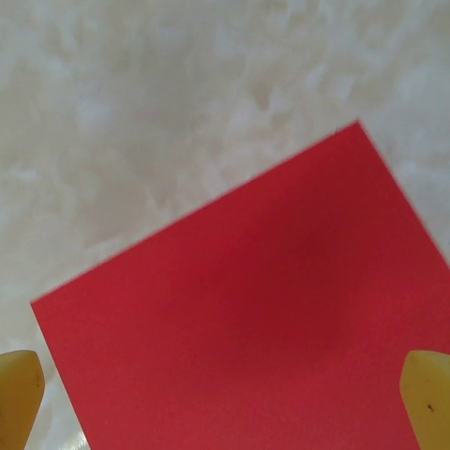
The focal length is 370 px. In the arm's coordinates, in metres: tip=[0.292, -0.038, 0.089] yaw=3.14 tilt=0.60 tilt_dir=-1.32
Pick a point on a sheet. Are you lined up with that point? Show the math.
Sheet: at (267, 309)
Going straight down, the gripper lands at: (251, 325)
Offset right in the image ≈ 0.007 m
Offset up in the image ≈ 0.007 m
Image right, in the arm's axes = (cos(yaw), sin(yaw)) = (cos(3.14), sin(3.14)) = (-1.000, 0.002)
Image up, in the arm's axes = (-sin(yaw), cos(yaw)) = (-0.002, -1.000)
Move = offset right * image right + offset up * image up = 0.007 * (-1.000, 0.002) + 0.007 * (-0.002, -1.000) = (-0.007, -0.007) m
Goal = tip + move = (0.292, -0.038) + (-0.007, -0.007) = (0.285, -0.045) m
Length of the move = sqrt((-0.007)^2 + (-0.007)^2) = 0.010 m
Lined up (within 0.02 m)? 0.010 < 0.02, so yes
